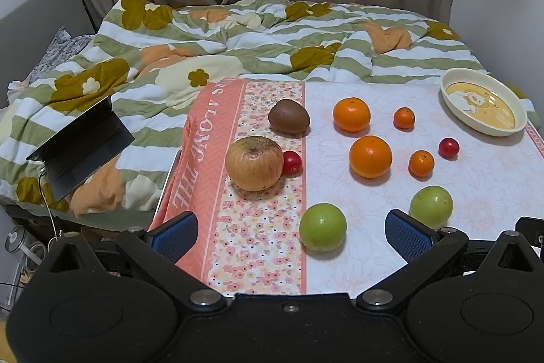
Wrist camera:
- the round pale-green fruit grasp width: 50 millimeters
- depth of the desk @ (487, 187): 361 millimeters
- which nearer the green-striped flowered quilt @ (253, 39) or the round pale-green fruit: the round pale-green fruit
